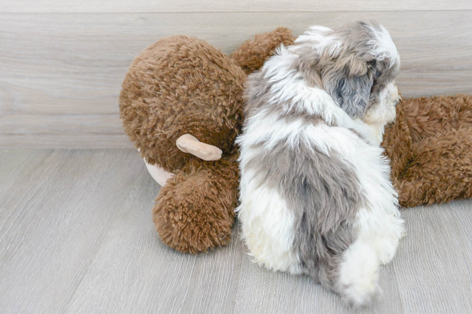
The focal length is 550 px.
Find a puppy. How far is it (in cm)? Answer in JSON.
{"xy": [322, 159], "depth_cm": 59.8}
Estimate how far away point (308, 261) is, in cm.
58.9
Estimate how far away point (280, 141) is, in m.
0.611
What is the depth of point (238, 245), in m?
0.654
